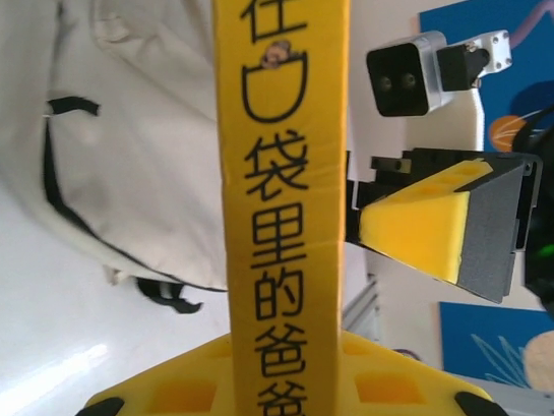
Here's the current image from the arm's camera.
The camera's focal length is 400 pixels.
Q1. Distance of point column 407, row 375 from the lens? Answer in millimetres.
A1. Somewhere near 70 millimetres.

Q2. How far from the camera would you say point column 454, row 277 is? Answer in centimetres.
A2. 14.7 centimetres, roughly.

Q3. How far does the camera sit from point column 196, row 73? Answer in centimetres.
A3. I'd estimate 35.4 centimetres.

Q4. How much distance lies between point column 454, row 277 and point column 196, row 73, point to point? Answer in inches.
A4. Around 11.3 inches, point to point.

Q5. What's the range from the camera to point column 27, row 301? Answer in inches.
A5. 10.6 inches or so.

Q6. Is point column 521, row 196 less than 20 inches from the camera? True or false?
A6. True

